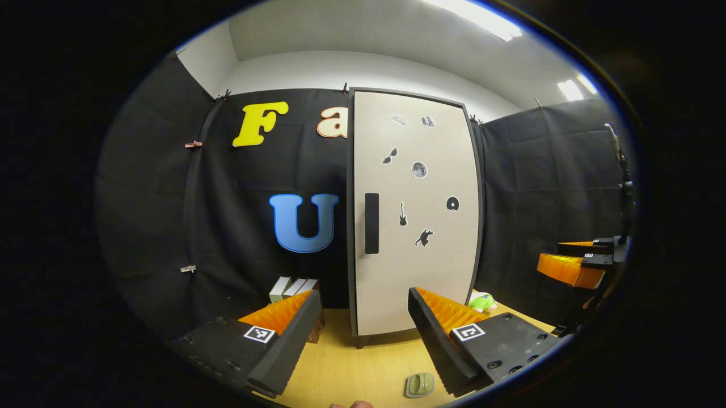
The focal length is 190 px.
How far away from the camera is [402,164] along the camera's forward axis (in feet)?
1.40

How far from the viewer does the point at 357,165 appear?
418 millimetres

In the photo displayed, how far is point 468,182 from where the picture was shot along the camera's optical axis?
1.463 ft

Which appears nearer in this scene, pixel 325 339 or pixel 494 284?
pixel 325 339

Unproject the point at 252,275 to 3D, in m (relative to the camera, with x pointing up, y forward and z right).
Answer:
(-0.379, 0.716, -0.542)

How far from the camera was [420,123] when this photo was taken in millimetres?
435

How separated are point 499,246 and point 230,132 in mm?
1980

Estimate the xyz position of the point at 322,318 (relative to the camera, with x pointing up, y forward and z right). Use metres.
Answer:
(-0.540, 0.624, -0.170)

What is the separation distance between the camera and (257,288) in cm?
72.3

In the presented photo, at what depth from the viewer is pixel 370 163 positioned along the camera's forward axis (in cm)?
42.0

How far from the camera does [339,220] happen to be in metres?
0.85

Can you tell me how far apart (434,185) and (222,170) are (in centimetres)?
91.5

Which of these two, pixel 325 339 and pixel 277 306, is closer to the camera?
pixel 277 306

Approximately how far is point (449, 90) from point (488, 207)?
1.13m

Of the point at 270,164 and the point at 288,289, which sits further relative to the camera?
the point at 270,164

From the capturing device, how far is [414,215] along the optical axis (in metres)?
0.43

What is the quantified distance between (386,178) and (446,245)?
0.845 feet

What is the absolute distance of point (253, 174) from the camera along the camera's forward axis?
73.7 centimetres

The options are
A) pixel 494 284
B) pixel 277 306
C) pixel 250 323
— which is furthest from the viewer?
pixel 494 284

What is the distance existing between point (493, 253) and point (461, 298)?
3.171ft

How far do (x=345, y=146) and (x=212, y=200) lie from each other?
2.451 feet

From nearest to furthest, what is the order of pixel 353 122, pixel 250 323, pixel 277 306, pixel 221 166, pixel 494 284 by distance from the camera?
pixel 250 323, pixel 277 306, pixel 353 122, pixel 221 166, pixel 494 284

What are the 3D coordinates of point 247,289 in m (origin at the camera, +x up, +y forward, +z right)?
(-0.481, 0.700, -0.590)
